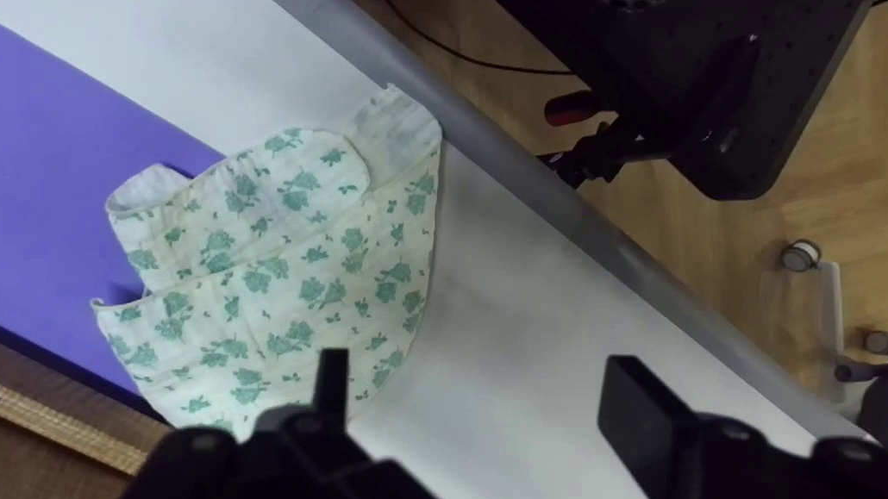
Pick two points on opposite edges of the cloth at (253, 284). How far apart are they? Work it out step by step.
True span ≈ 20.8 cm
Opposite edges: (105, 334), (432, 224)
Span in pixels = √((432 − 105)² + (334 − 224)²) = 345 px
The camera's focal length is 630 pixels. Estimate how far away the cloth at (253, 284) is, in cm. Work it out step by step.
Depth = focal length × true span ÷ span in pixels = 630 × 20.8 ÷ 345 = 38.0 cm
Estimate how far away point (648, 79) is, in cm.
42.4
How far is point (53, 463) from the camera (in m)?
0.302
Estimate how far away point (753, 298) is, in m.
1.598
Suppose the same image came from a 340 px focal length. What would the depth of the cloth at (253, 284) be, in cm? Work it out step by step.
Depth = focal length × true span ÷ span in pixels = 340 × 20.8 ÷ 345 = 20.5 cm
